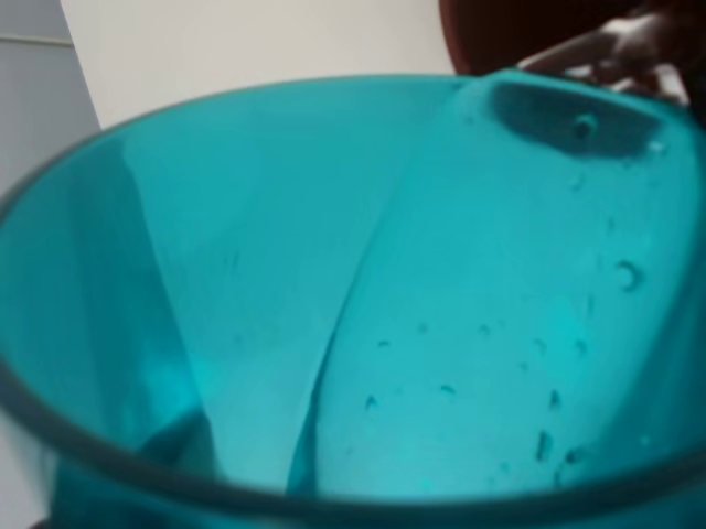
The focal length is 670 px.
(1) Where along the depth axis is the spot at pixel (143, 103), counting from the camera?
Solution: Approximately 16.4 inches.
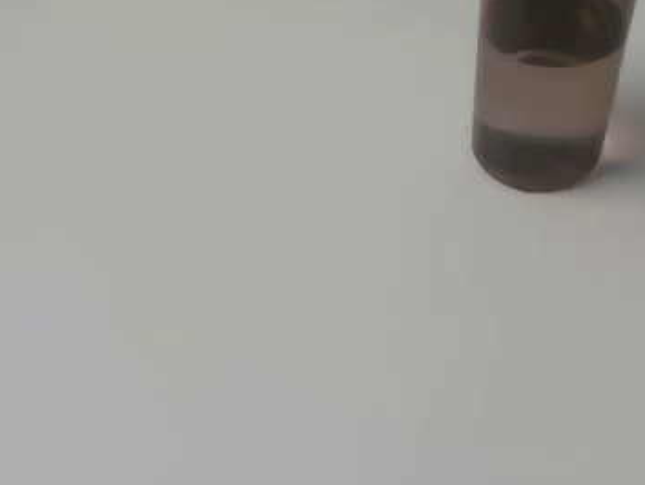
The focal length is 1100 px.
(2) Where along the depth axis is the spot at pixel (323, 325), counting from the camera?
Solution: Approximately 18.1 inches.
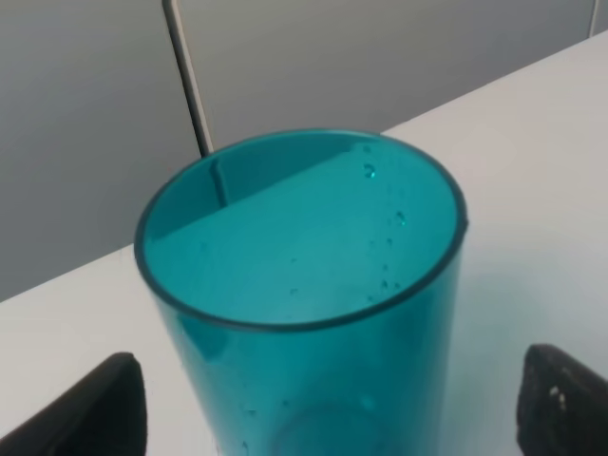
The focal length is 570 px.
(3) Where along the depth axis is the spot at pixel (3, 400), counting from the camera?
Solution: Approximately 8.1 inches.
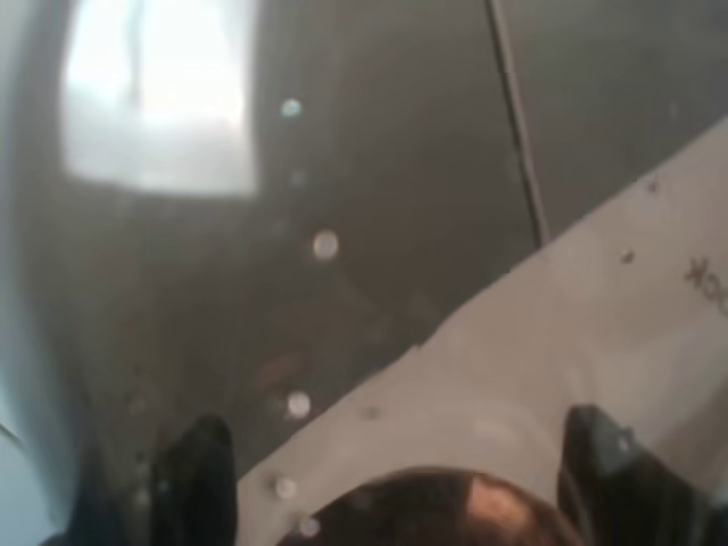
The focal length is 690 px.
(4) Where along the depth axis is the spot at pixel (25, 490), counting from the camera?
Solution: Approximately 16.9 inches.
